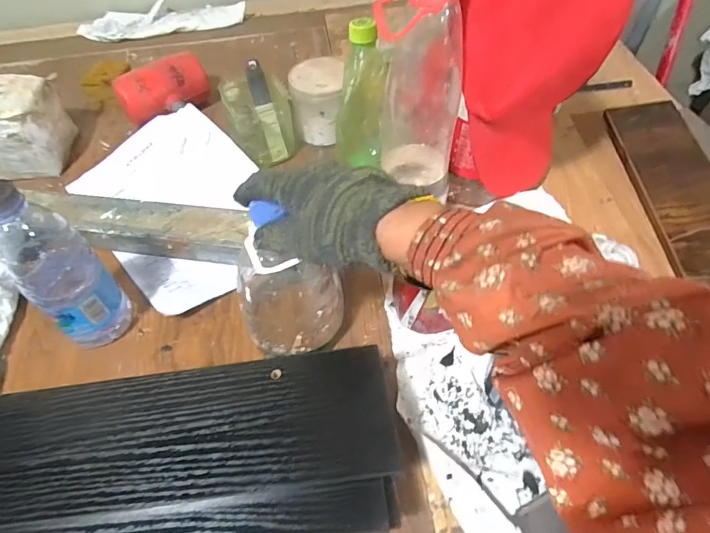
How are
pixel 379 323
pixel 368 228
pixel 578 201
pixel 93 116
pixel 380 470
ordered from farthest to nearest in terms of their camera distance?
1. pixel 93 116
2. pixel 578 201
3. pixel 379 323
4. pixel 380 470
5. pixel 368 228

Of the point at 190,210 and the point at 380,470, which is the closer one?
the point at 380,470

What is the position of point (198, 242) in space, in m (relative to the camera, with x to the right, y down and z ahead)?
(-0.174, -0.026, 0.500)

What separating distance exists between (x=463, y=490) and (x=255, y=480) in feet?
0.546

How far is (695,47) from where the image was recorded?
1.120 m

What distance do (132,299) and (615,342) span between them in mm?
450

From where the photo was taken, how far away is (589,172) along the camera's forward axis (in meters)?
0.612

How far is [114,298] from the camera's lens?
0.437 meters

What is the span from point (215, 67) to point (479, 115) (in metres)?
0.516

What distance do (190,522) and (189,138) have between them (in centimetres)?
45.6

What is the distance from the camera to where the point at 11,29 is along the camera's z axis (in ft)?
2.866

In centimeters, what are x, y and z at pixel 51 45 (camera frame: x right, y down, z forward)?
(-55.2, -40.1, 80.2)

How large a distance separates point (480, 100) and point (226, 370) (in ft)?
1.076

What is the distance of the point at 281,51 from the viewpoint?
78.7 centimetres

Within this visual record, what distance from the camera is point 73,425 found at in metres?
0.327

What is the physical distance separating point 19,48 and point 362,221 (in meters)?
0.881

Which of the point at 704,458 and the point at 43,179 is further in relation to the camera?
the point at 43,179

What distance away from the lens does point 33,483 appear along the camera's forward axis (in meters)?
0.303

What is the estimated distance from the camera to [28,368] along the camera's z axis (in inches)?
17.49

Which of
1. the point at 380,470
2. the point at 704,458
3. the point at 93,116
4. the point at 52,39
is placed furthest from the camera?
the point at 52,39

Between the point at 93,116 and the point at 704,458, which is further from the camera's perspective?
the point at 93,116

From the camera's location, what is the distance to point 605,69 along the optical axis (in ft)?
2.572

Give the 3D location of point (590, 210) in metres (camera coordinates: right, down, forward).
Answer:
(0.273, -0.065, 0.568)
